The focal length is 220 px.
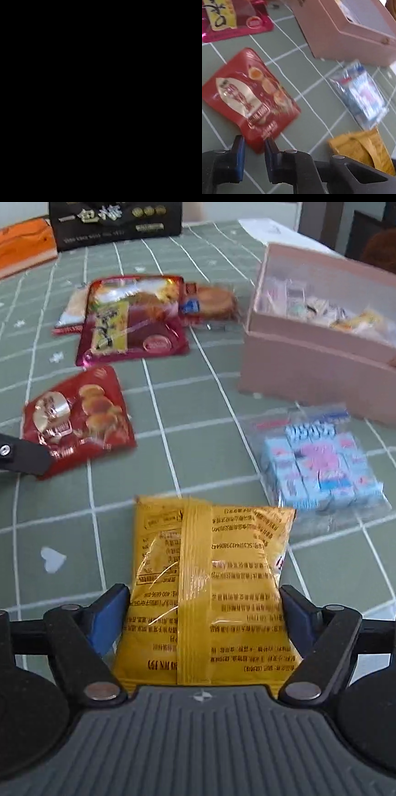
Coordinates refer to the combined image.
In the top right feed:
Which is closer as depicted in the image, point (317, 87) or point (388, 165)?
point (388, 165)

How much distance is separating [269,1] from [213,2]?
0.10 m

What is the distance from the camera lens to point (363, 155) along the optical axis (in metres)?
0.20

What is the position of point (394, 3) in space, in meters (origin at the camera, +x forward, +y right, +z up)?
(1.769, 0.945, 0.844)

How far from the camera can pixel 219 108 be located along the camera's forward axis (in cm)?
16.1

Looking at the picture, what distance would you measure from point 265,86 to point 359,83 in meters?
0.15

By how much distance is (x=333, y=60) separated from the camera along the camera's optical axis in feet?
0.99

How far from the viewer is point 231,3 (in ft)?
0.72

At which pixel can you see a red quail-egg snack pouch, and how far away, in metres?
(250, 98), 0.175 metres

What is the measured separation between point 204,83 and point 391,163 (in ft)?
0.69

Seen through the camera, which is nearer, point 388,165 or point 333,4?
point 388,165

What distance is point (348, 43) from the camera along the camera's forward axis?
273 mm

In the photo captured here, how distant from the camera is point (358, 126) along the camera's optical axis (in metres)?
0.27

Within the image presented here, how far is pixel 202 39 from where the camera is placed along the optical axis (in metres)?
0.20

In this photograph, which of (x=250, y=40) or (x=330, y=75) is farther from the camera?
(x=330, y=75)

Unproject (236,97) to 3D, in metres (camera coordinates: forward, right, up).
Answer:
(0.170, -0.050, 0.000)

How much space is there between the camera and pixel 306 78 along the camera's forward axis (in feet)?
0.83

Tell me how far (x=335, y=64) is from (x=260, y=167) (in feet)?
0.61
